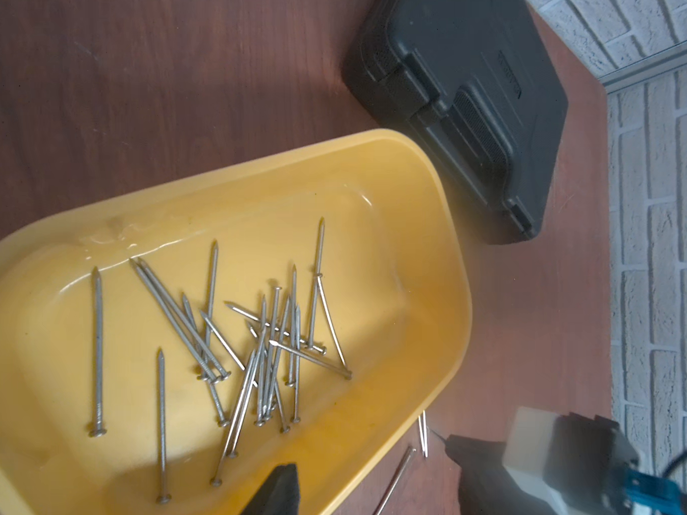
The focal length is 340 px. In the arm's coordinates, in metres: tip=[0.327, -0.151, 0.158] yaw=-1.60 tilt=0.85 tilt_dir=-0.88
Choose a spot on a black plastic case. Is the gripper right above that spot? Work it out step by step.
Black plastic case: pixel (448, 68)
Going straight down, the gripper lands at: (225, 382)
Gap right in the image ≈ 0.128 m
Gap up in the image ≈ 0.202 m
Image right, in the arm's axes = (cos(yaw), sin(yaw)) = (cos(-1.60), sin(-1.60)) = (-0.029, -1.000)
Image up, in the arm's axes = (-sin(yaw), cos(yaw)) = (1.000, -0.029)
Move = gap right × image right + gap up × image up = 0.128 × (-0.029, -1.000) + 0.202 × (1.000, -0.029) = (0.198, -0.134) m
Goal = tip + move = (0.327, -0.151) + (0.198, -0.134) = (0.525, -0.285) m
Distance to move = √(0.198² + (-0.134)²) = 0.239 m
Lined up (within 0.02 m)? 0.239 ≥ 0.02, so no
